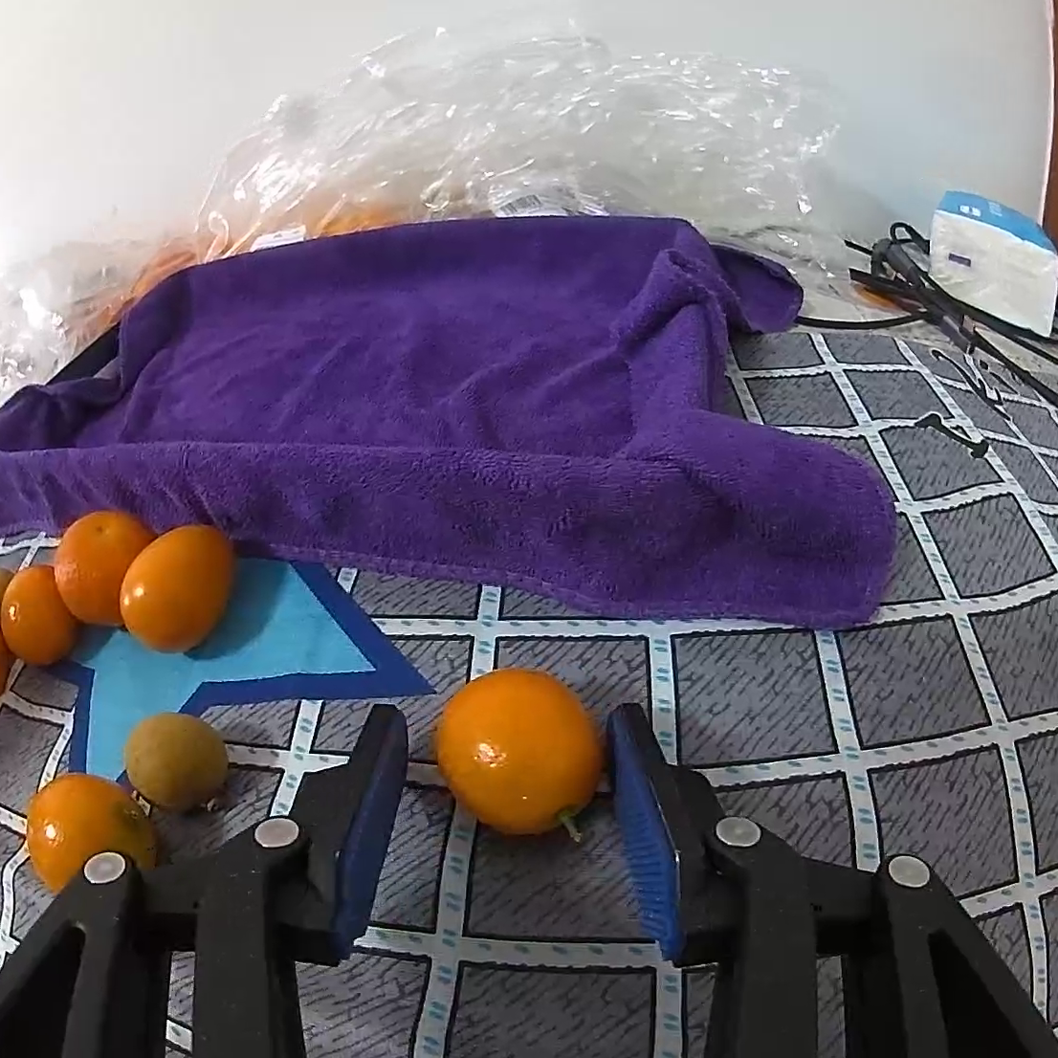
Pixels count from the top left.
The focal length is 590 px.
> Reply with right or left: which side of the purple towel near (x=465, y=401) is the small greenish-brown fruit near (x=172, y=755) on in the image?
left
> Which horizontal direction does the purple towel near (x=465, y=401) take toward the blue star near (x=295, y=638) in this image, right or left?
left
> The orange near (x=518, y=746) is fixed in place; which horizontal direction should the small greenish-brown fruit near (x=172, y=755) be shifted to reach it?
right
> to bring the small greenish-brown fruit near (x=172, y=755) to the purple towel near (x=465, y=401), closer to camera or farther from camera?
farther
> If the orange near (x=518, y=746) stays put, does the purple towel near (x=465, y=401) need a nudge closer to the camera or farther from the camera to meet it?
closer
> Down or up: in the picture, where is the orange near (x=518, y=746) compared with the purple towel near (x=465, y=401)?
down
> Is the orange near (x=518, y=746) narrower than a width of 1.8 cm?
nope
